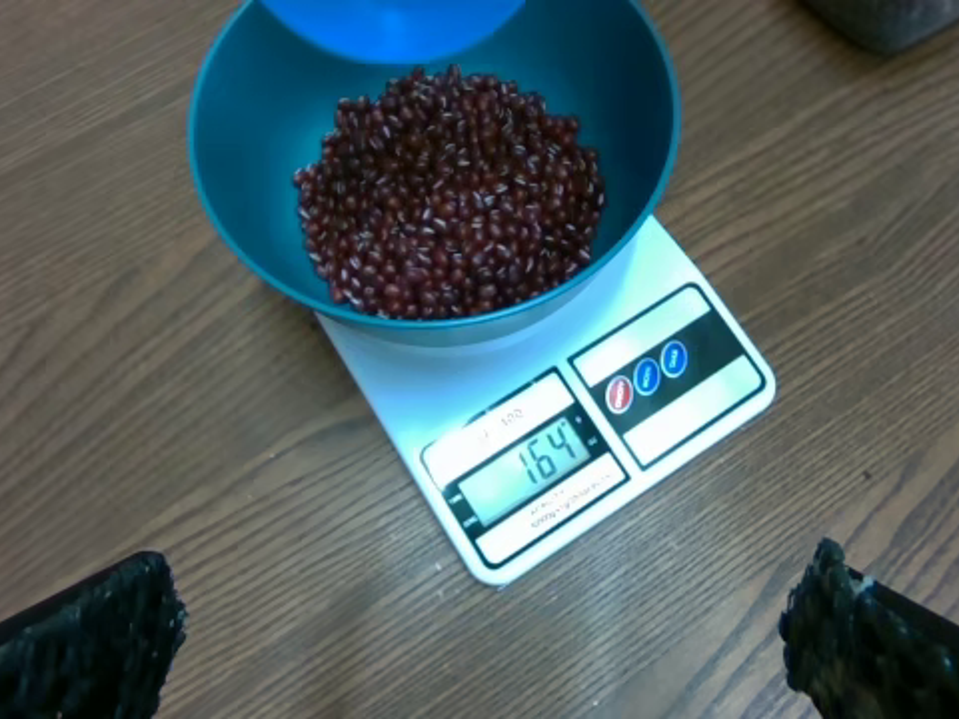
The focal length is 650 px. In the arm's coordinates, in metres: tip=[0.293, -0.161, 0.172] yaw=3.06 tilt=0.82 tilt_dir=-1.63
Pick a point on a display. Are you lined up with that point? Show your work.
Display: at (548, 452)
Spot straight below the gripper: (501, 601)
Gap right in the image: about 0.019 m
Gap up in the image: about 0.057 m
Image right, in the arm's axes = (cos(yaw), sin(yaw)) = (cos(3.06), sin(3.06)) = (-0.997, 0.082)
Image up, in the arm's axes = (-sin(yaw), cos(yaw)) = (-0.082, -0.997)
Move = gap right * image right + gap up * image up = 0.019 * (-0.997, 0.082) + 0.057 * (-0.082, -0.997) = (-0.024, -0.055) m
Target = tip + move = (0.293, -0.161) + (-0.024, -0.055) = (0.269, -0.216) m
Length of the move = sqrt((-0.024)^2 + (-0.055)^2) = 0.060 m
Lined up (within 0.02 m)? 0.060 >= 0.02, so no
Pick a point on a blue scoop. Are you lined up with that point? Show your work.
Blue scoop: at (376, 30)
Spot straight below the gripper: (501, 601)
Gap right in the image: about -0.052 m
Gap up in the image: about 0.222 m
Image right, in the arm's axes = (cos(yaw), sin(yaw)) = (cos(3.06), sin(3.06)) = (-0.997, 0.082)
Image up, in the arm's axes = (-sin(yaw), cos(yaw)) = (-0.082, -0.997)
Move = gap right * image right + gap up * image up = -0.052 * (-0.997, 0.082) + 0.222 * (-0.082, -0.997) = (0.034, -0.226) m
Target = tip + move = (0.293, -0.161) + (0.034, -0.226) = (0.327, -0.387) m
Length of the move = sqrt(0.034^2 + (-0.226)^2) = 0.229 m
Lined up (within 0.02 m)? 0.229 >= 0.02, so no
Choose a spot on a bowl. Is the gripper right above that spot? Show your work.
Bowl: at (580, 48)
Spot straight below the gripper: (501, 601)
Gap right in the image: about 0.032 m
Gap up in the image: about 0.210 m
Image right, in the arm's axes = (cos(yaw), sin(yaw)) = (cos(3.06), sin(3.06)) = (-0.997, 0.082)
Image up, in the arm's axes = (-sin(yaw), cos(yaw)) = (-0.082, -0.997)
Move = gap right * image right + gap up * image up = 0.032 * (-0.997, 0.082) + 0.210 * (-0.082, -0.997) = (-0.049, -0.207) m
Target = tip + move = (0.293, -0.161) + (-0.049, -0.207) = (0.244, -0.368) m
Length of the move = sqrt((-0.049)^2 + (-0.207)^2) = 0.213 m
Lined up (within 0.02 m)? 0.213 >= 0.02, so no
